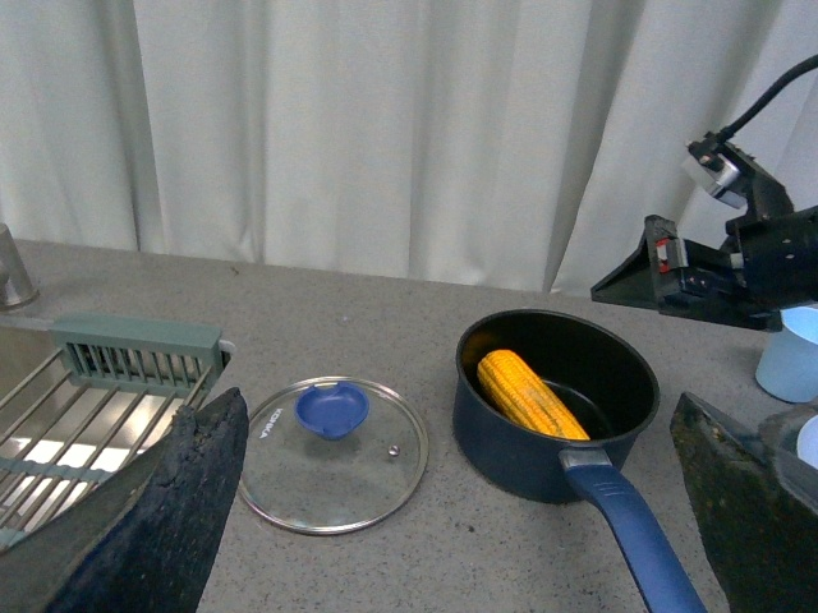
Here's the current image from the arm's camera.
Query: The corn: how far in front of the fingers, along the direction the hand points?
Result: 261 millimeters
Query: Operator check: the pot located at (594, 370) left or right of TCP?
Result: right
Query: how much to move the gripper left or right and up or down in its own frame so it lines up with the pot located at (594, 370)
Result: right 173 millimeters / down 230 millimeters
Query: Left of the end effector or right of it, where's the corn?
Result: right
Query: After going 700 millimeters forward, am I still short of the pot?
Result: no
